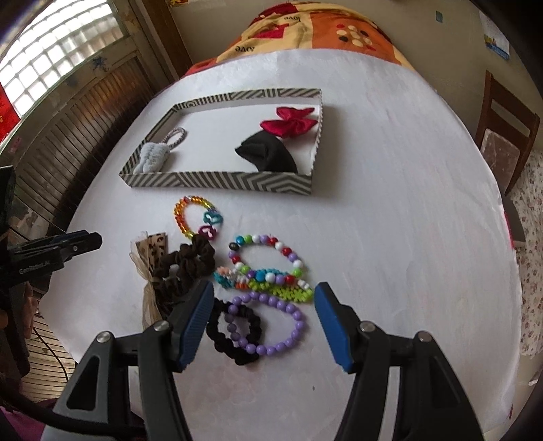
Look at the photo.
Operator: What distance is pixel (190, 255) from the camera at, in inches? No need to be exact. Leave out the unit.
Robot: 8
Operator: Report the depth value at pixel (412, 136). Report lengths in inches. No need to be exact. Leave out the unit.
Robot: 10
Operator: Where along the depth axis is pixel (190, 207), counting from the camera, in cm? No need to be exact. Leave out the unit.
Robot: 27
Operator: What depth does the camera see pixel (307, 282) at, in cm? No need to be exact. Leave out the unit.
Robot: 20
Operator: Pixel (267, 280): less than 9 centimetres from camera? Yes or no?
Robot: no
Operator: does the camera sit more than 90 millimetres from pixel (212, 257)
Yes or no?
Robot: yes
